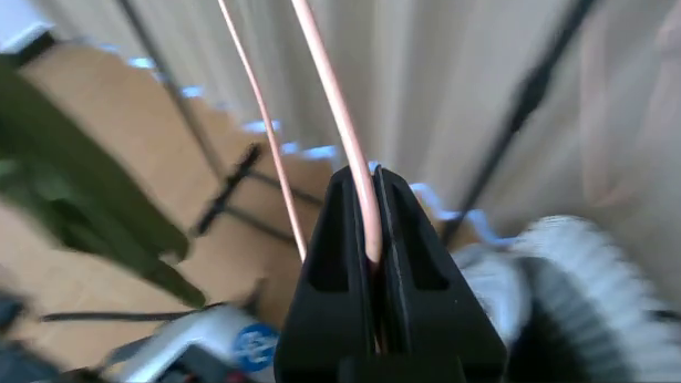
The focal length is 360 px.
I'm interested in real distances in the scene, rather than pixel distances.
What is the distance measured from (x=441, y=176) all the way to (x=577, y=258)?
1.472ft

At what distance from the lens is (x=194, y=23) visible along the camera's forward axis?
101.0cm

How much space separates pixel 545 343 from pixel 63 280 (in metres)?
1.410

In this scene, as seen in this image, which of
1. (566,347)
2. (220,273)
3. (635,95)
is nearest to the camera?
(635,95)

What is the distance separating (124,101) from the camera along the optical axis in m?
1.425

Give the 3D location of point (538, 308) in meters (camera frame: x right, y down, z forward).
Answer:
(0.511, 0.301, 0.922)

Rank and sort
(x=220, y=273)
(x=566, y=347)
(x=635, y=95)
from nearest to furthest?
(x=635, y=95), (x=566, y=347), (x=220, y=273)

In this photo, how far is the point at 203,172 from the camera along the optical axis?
4.128ft

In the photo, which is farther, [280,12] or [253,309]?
[253,309]

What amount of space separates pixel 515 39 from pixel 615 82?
19.2cm

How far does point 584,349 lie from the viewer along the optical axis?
0.778 m

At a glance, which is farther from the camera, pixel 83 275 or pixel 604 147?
pixel 83 275

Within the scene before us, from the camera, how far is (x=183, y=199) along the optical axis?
1220 mm

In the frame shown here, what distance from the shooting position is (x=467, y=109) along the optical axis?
2.718 ft

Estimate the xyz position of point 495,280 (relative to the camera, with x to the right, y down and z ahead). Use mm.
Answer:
(251, 145, 582)

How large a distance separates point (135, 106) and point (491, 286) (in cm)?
141.7

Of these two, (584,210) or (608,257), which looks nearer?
(608,257)

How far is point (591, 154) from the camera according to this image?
79.0cm

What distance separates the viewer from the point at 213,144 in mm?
1308

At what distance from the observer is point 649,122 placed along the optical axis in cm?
67.2

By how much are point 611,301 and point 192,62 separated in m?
1.242

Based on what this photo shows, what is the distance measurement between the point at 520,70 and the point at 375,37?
297mm

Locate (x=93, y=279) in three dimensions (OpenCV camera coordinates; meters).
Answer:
(-0.774, 0.276, 1.121)
